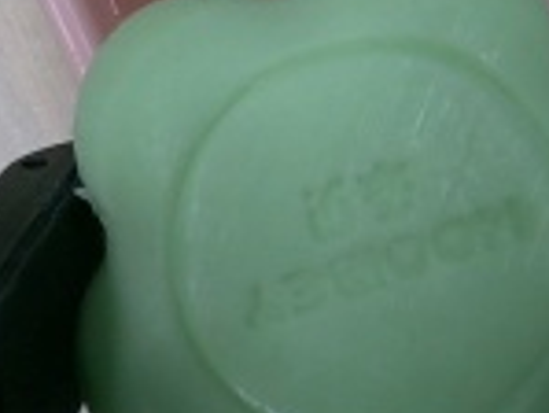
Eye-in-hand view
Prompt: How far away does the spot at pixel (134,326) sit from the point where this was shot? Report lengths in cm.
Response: The camera is 7.5 cm from the spot at pixel (134,326).

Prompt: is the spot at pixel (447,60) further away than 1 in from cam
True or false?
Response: true

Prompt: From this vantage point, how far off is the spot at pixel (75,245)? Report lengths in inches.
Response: 3.2 in, roughly.

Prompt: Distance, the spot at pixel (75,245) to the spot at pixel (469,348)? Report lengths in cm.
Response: I'd say 3.9 cm.

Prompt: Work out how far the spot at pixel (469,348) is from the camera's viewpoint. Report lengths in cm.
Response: I'd say 6.9 cm.

